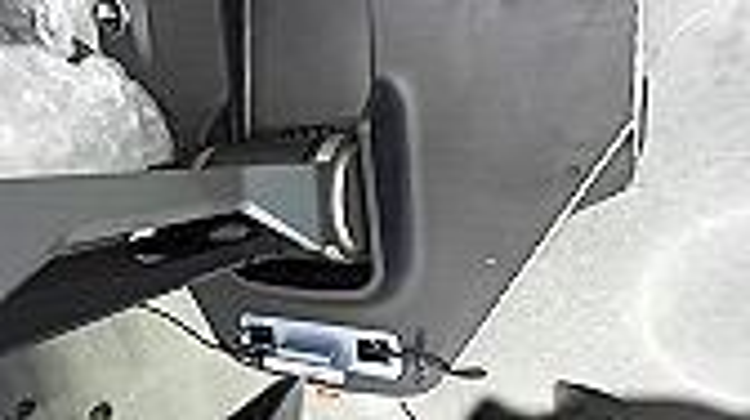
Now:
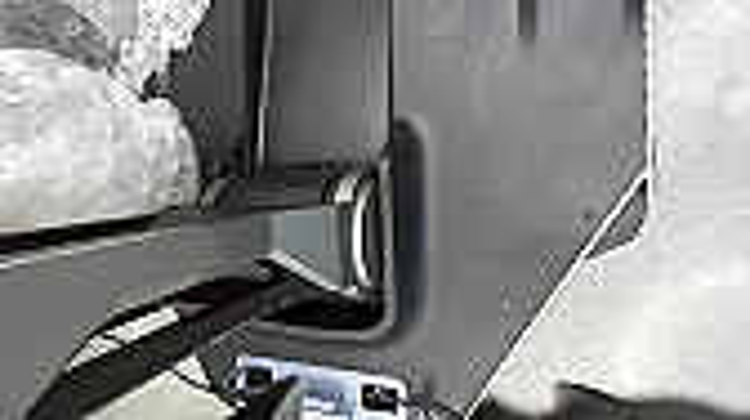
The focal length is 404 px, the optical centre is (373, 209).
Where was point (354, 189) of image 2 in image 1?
[337, 151]
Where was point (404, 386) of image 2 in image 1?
[396, 340]
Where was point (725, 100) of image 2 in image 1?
[741, 31]
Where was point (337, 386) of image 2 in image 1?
[333, 341]
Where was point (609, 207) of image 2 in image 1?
[595, 159]
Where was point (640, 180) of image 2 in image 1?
[627, 132]
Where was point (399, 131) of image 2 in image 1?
[381, 91]
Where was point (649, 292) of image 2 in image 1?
[651, 237]
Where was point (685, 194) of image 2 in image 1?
[691, 135]
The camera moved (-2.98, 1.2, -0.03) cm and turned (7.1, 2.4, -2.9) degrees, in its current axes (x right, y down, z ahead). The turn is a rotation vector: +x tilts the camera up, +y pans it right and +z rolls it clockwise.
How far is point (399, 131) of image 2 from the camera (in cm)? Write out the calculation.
In image 1: (381, 91)
Lens distortion: small
With the camera's turn undone = (381, 91) rotated by (-7.1, -2.4, 2.9) degrees = (369, 144)
Disparity in x = 369 - 399 = -30 px
Pixels from centre = 369 - 373 = -4 px
Depth = (focal length · move right - pixels from centre · move ahead) / disparity = (404 · (-2.98) - (-4) · (-0.03)) / (-30) = (-1203.92 - 0.12) / (-30) = -1204.04 / (-30) = 40.1 cm
